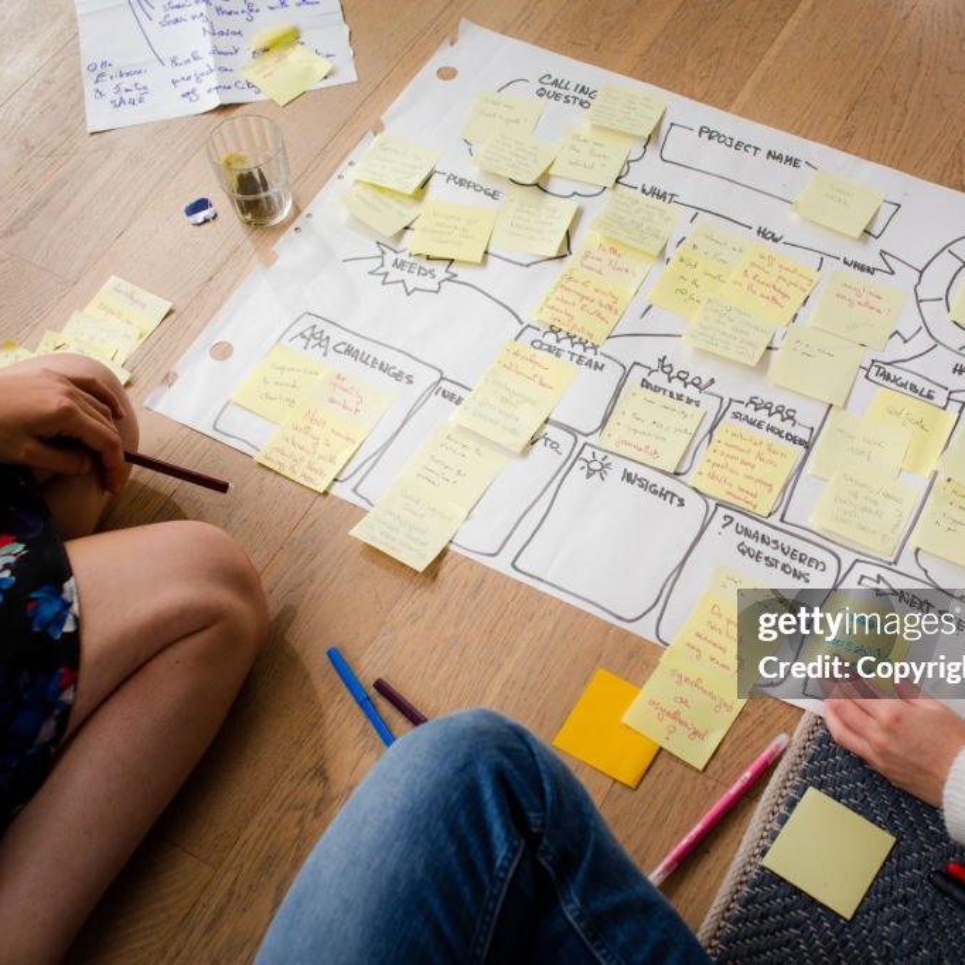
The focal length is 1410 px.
Any idea how wide the orange sticky note seen at <606, 730> is (centimeters)? Number only.
7.3
Length of the pink pen seen at <720, 808> (centimeters)? Number only.
14.4
What does the glass with liquid measure across (centimeters)? Number only.
6.6
I need the length of the glass with liquid. Report lengths in centimeters. Number only.
10.1
Measured side to side, is the yellow sticky note seen at <829, 852> larger than 3.8 cm?
Yes.
Could you tell me the width of the pink pen seen at <720, 808> (centimeters)? Number only.
1.0
